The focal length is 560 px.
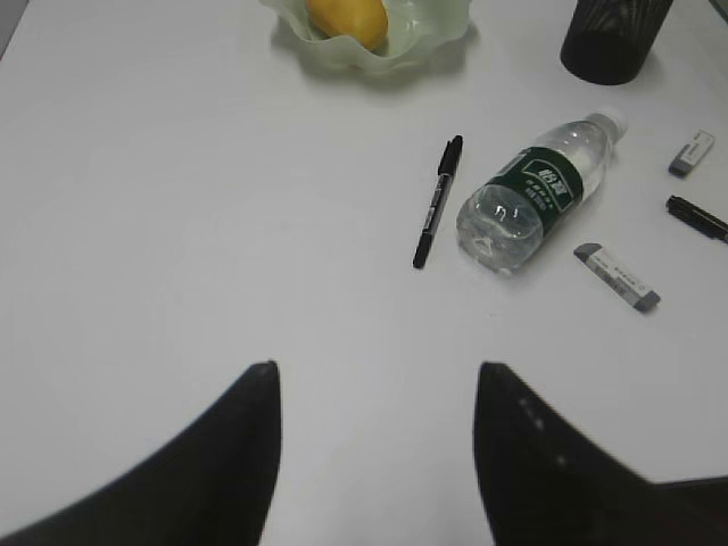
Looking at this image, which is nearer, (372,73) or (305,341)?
(305,341)

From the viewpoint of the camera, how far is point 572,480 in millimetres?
75

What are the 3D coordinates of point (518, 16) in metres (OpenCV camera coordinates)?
(0.165, -0.253, 0.603)

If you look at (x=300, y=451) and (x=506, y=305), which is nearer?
(x=300, y=451)

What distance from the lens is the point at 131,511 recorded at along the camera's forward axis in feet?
0.221

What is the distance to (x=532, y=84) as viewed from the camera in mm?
536

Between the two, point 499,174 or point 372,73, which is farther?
point 372,73

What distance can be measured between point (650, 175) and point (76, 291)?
0.453m

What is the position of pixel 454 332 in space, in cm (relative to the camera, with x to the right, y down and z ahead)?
(6.1, 5.4, 38.0)

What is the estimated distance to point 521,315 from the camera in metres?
0.389

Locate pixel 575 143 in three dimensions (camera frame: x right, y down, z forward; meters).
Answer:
(0.153, -0.079, 0.409)

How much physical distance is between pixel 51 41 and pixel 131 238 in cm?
28.1

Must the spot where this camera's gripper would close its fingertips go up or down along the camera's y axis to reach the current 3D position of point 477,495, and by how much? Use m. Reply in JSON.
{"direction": "down", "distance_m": 0.102}

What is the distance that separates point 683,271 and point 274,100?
0.366 metres

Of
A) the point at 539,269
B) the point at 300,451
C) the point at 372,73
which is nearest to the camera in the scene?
the point at 300,451

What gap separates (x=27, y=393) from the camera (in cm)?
35.2

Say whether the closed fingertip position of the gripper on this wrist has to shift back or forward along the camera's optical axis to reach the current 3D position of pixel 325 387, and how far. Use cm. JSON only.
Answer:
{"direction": "forward", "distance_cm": 23.6}

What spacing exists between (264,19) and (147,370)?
397 mm

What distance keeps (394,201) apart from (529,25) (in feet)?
0.946

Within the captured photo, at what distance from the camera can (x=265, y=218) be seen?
17.14 inches

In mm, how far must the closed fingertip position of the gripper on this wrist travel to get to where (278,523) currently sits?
227

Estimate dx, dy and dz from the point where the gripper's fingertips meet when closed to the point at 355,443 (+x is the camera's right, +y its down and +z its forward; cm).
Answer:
(-0.8, 7.8, 21.6)

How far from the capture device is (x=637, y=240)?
42.8cm

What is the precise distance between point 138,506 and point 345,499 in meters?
0.272

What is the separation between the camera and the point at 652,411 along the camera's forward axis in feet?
1.152

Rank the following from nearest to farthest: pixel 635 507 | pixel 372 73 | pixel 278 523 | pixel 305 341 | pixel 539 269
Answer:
pixel 635 507
pixel 278 523
pixel 305 341
pixel 539 269
pixel 372 73

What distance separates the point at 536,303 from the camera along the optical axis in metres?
0.395
